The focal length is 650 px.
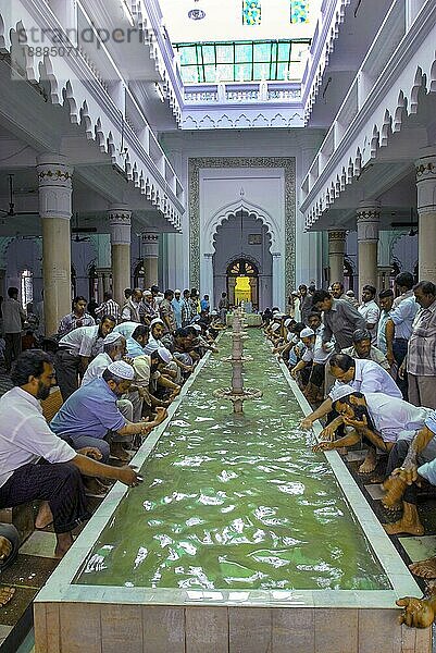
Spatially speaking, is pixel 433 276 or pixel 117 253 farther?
pixel 117 253

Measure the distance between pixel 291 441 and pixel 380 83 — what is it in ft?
12.6

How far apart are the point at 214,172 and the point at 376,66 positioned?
1243 centimetres

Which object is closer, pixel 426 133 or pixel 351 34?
pixel 426 133

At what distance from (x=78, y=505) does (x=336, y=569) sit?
4.40 ft

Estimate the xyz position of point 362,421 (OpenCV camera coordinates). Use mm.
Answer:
(976, 642, 4402)

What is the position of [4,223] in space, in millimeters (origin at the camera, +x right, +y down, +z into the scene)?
(-5380, -2594, 16469)

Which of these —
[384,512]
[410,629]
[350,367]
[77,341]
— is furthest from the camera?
[77,341]

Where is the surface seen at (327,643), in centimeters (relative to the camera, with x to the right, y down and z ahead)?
(42, 120, 247)

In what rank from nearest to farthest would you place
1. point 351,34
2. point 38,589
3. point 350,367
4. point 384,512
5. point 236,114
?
point 38,589
point 384,512
point 350,367
point 351,34
point 236,114

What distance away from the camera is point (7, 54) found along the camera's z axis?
5.02m

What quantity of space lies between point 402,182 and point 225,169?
9.23 meters

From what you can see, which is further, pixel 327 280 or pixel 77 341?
pixel 327 280

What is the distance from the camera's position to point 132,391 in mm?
5793

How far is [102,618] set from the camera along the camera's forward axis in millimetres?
2531

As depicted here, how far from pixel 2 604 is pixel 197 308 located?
1446 cm

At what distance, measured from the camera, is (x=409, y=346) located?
18.6ft

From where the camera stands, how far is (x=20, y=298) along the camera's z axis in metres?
22.2

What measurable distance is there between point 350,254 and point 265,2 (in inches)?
381

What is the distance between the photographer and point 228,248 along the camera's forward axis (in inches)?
1057

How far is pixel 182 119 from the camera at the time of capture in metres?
19.4

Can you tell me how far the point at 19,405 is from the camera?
3.33m

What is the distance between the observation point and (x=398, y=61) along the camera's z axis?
5934 mm
